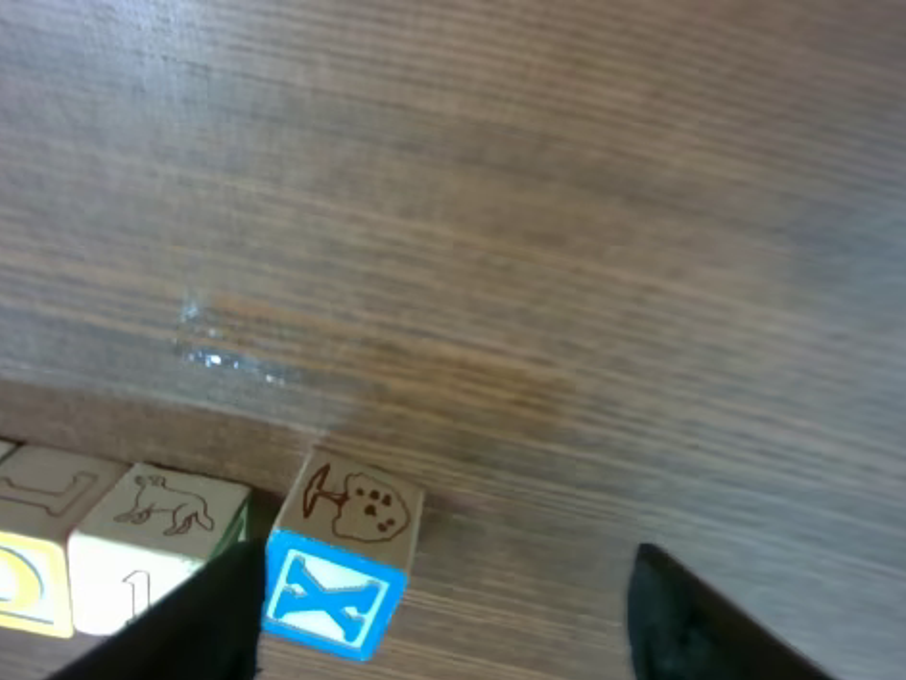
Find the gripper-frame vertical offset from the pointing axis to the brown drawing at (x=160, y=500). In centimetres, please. You'd move 2.4 centimetres down.
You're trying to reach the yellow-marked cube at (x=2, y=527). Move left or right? Going by the photo, left.
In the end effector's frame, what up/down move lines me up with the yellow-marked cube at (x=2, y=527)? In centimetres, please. Move the gripper 2.0 centimetres down.
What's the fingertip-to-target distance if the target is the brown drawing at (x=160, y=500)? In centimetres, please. Around 8.6 centimetres, I'd say.
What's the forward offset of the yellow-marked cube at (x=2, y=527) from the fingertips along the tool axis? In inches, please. 1.3 inches or so.
